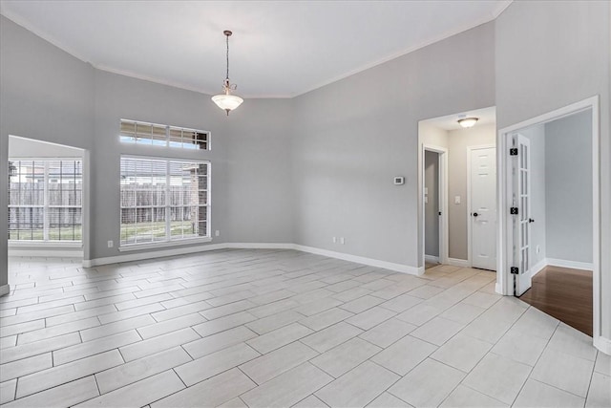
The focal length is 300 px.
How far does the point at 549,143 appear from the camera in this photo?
5.71 metres

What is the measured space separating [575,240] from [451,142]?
9.30 ft

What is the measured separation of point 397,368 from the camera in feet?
7.62

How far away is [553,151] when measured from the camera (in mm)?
5672

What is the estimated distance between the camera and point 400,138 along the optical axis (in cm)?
514

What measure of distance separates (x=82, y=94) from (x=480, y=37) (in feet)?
21.4

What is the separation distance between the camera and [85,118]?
17.8 ft

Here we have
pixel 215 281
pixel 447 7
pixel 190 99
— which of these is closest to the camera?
pixel 447 7

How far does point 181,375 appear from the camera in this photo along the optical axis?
2.22m

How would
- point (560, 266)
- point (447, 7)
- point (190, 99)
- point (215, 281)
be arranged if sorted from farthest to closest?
point (190, 99), point (560, 266), point (215, 281), point (447, 7)

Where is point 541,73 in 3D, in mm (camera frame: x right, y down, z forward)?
(2548, -1411, 3236)

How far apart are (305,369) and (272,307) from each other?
1331 mm

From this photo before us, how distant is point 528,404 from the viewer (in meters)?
1.92

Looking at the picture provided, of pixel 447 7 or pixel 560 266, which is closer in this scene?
pixel 447 7

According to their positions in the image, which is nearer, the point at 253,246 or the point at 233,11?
the point at 233,11

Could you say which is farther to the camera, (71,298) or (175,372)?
(71,298)

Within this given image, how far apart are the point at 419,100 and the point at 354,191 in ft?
6.45

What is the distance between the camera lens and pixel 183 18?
405 cm

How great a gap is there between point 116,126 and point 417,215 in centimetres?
587

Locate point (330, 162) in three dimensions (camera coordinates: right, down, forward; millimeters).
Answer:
(538, -873, 6379)

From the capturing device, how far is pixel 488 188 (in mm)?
5289

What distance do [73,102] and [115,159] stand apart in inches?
45.5

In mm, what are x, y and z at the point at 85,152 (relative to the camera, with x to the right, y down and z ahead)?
(-4076, -955, 5559)
